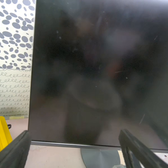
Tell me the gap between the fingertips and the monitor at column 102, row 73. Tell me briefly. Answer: About 0.116 m from the monitor at column 102, row 73.
